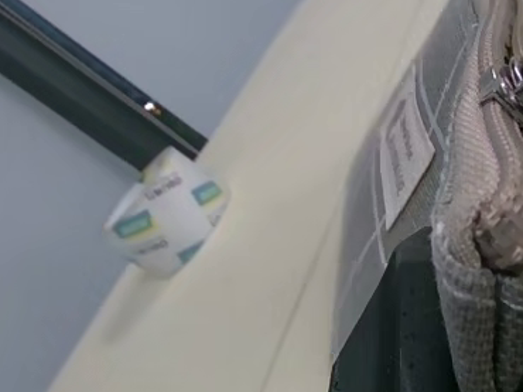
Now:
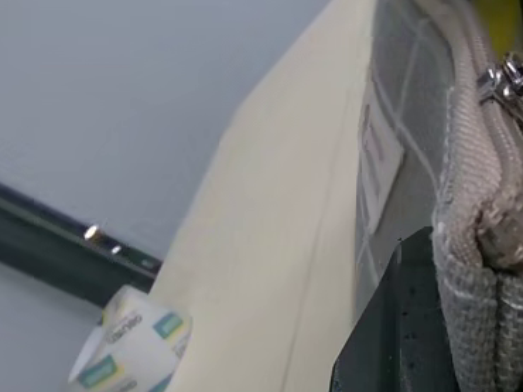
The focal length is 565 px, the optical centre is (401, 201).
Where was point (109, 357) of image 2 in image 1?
[146, 212]
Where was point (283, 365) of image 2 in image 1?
[319, 248]
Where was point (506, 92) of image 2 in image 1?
on the gripper
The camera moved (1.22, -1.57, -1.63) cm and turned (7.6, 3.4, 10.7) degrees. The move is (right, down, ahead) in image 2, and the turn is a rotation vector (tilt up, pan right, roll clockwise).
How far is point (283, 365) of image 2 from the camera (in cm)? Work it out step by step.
Match in image 1: (319, 248)
Lens distortion: small
Without the rotation = (319, 248) rotated by (-7.6, -3.4, -10.7) degrees = (300, 343)
Parallax in y = 343 − 365 = -22 px
Pixels from centre = 343 − 201 = 142 px
Depth = (focal length × move down − pixels from centre × move ahead) / parallax = (565 × (-1.57) − 142 × (-1.63)) / (-22) = (-887.05 − (-231.46)) / (-22) = -655.59 / (-22) = 29.8 cm
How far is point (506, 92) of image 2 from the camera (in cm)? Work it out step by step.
Match in image 1: it moves with the camera, so can't triangulate
Depth by eye ≈ 8.4 cm
